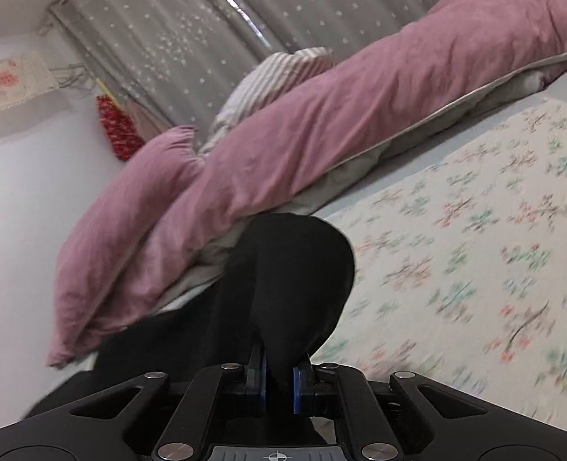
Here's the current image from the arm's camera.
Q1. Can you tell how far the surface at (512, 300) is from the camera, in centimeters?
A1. ~22.3 centimeters

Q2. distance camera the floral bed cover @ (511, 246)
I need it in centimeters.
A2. ~26.7 centimeters

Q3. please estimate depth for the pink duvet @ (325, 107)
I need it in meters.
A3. ~0.594 meters

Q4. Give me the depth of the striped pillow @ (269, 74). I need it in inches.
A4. ~36.8 inches

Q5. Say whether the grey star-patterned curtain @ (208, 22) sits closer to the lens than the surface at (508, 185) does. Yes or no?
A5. no

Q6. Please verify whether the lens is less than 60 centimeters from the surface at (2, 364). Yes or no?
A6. no

